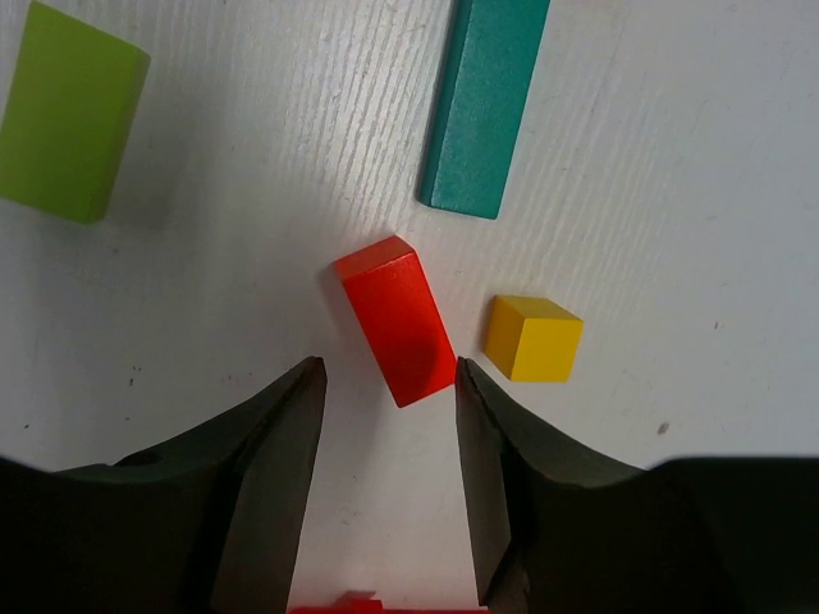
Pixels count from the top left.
Input: If the green cube at (78, 82) were pushed sideways until it fit snugly against the red bar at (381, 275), which way would it travel in the photo, left or right?
Output: Right.
Input: Sweeping your eyes across this photo in one direction, from which side, left or right, should you start so that the teal-blue block at (495, 35) is seen before the green cube at (78, 82)?
Output: Right.
